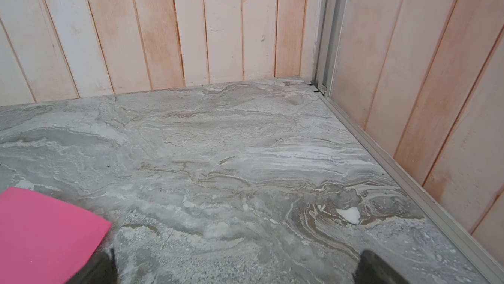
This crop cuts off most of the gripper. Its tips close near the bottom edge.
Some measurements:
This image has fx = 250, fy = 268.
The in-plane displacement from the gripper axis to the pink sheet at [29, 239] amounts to 7.7 in left and 4.2 in down.
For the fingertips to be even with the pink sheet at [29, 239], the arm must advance 4.0 in.
